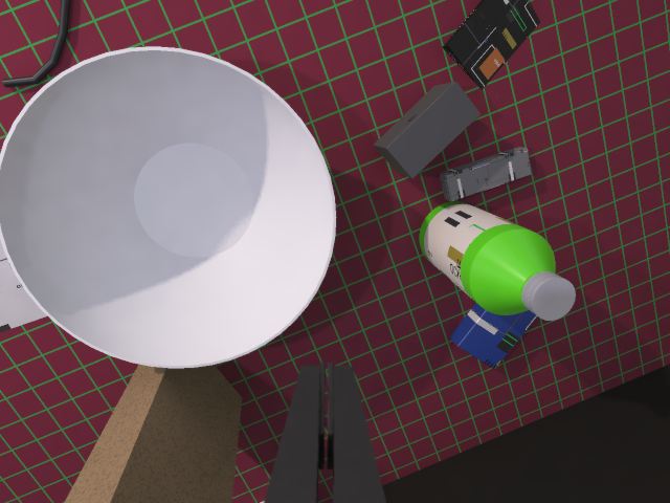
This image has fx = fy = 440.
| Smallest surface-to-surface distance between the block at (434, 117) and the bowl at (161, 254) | 2.6 inches |
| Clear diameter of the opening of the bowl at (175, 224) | 9.0 inches |
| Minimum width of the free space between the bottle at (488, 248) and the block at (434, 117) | 2.1 inches |
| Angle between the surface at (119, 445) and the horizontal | 90° |
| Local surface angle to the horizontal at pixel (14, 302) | 0° |
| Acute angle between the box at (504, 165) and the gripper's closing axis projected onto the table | 18° |
